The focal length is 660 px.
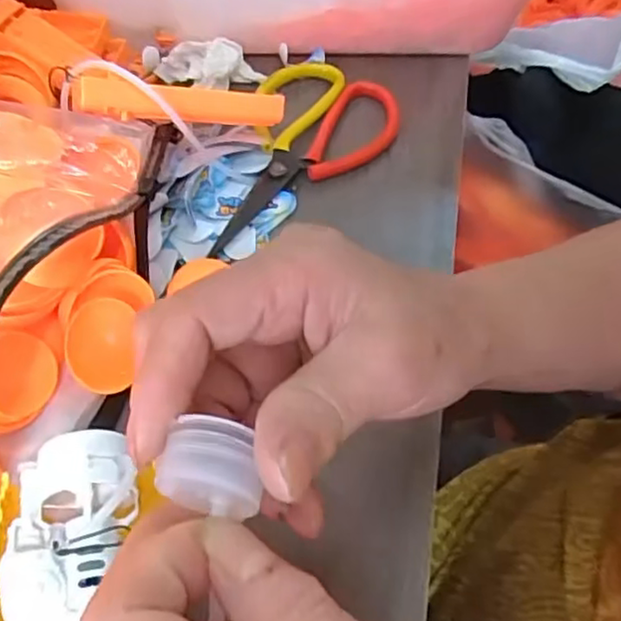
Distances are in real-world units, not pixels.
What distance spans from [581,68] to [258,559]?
56.0 centimetres

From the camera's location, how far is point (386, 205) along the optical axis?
36.3 centimetres

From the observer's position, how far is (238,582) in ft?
0.48

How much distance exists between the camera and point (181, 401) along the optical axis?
166mm

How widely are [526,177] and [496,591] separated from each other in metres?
0.38

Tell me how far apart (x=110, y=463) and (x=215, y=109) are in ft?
0.63

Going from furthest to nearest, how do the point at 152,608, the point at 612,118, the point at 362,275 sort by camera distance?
the point at 612,118 → the point at 362,275 → the point at 152,608

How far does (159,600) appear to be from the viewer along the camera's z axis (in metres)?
0.14

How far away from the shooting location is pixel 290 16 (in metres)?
0.41

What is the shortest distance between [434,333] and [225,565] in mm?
81

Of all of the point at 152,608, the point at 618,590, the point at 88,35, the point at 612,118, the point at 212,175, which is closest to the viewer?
the point at 152,608

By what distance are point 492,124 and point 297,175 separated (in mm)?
284

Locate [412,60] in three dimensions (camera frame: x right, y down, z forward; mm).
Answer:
(70, -174, 452)

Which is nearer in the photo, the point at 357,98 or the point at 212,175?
the point at 212,175

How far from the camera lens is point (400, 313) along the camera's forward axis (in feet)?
0.60

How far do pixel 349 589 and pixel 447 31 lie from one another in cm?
33.7

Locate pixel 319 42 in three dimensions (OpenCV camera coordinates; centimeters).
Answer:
(0.6, -18.0, 43.3)

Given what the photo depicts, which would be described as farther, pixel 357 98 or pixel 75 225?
pixel 357 98

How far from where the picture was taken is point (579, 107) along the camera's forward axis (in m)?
0.64

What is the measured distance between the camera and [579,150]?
614mm

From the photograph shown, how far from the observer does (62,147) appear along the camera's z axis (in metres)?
0.30

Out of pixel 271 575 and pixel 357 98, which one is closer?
pixel 271 575

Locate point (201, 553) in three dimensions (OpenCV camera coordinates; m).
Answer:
(-0.025, 0.055, 0.152)
